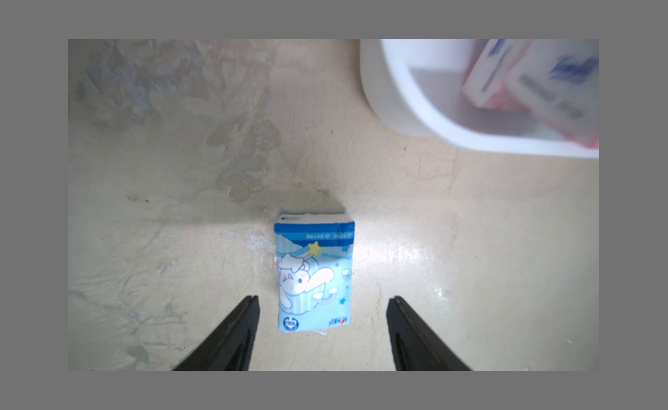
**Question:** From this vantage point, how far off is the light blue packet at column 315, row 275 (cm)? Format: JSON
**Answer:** {"estimate_cm": 11.5}

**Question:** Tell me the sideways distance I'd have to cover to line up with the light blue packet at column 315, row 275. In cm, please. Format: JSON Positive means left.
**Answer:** {"left_cm": 0.6}

